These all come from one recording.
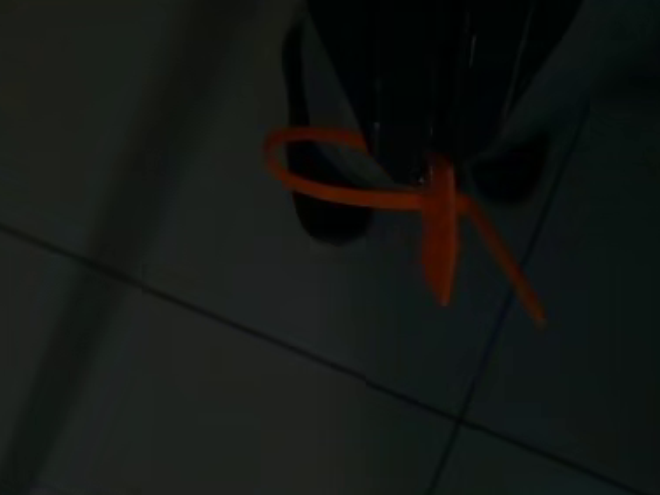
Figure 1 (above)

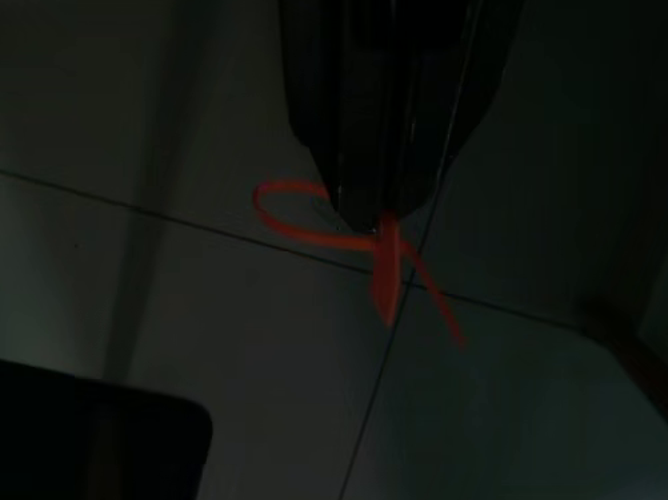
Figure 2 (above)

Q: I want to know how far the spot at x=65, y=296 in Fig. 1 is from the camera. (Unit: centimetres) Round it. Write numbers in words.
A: Sixty-eight centimetres
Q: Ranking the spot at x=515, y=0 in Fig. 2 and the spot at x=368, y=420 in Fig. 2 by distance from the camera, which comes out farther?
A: The spot at x=368, y=420 in Fig. 2
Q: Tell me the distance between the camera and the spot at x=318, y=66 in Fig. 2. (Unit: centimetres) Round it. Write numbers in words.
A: Seven centimetres
